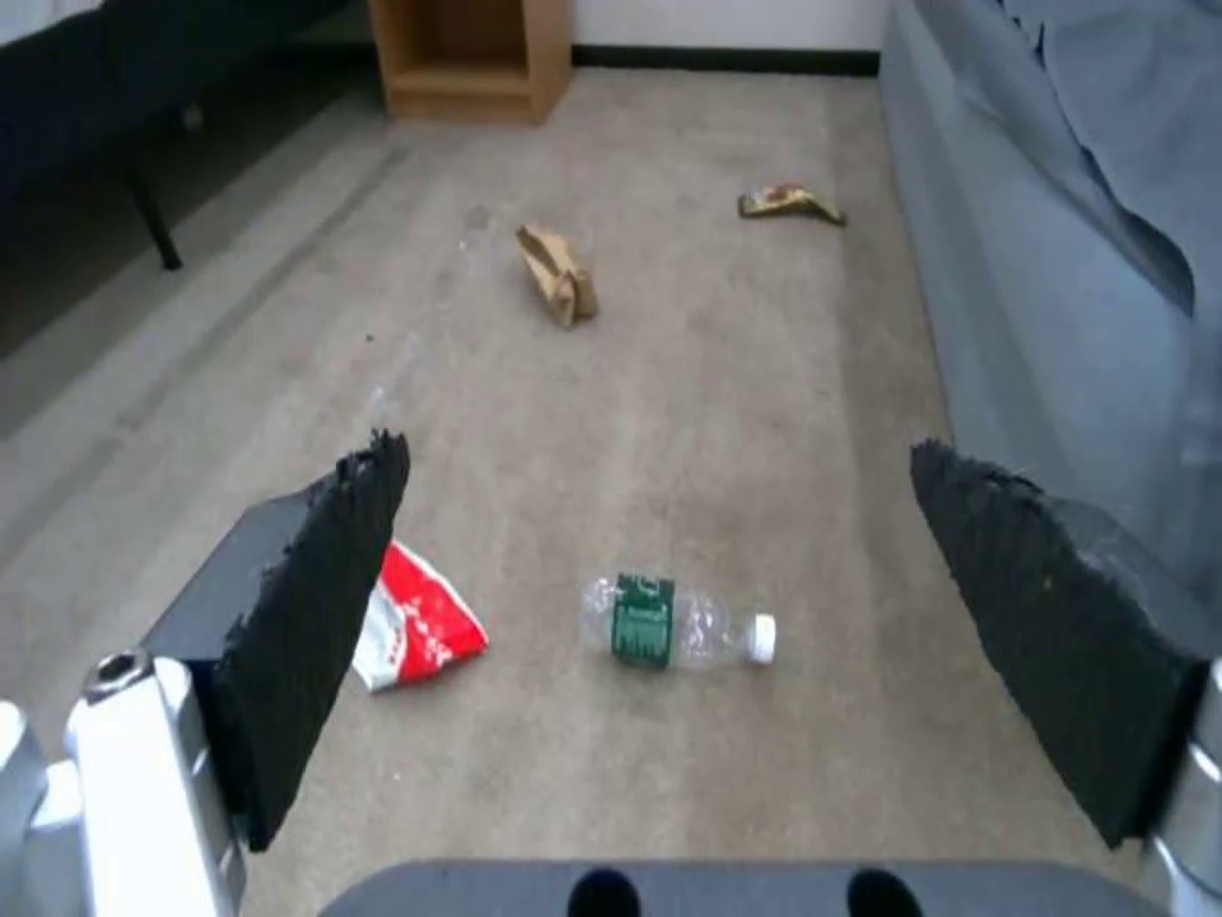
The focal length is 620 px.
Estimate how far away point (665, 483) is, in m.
0.74
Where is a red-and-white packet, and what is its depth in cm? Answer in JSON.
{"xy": [421, 628], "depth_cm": 58.9}
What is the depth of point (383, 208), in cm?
124.8
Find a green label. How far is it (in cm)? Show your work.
Pixel: (642, 622)
Edge pixels: (614, 618), (671, 623)
Size in the image = sqrt((671 - 614)**2 + (623 - 618)**2) = 57 px
Real size ~ 5.1 cm
Depth = focal length * real size / size in the image = 620 * 5.1 / 57 = 55.5 cm
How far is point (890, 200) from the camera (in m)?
1.19
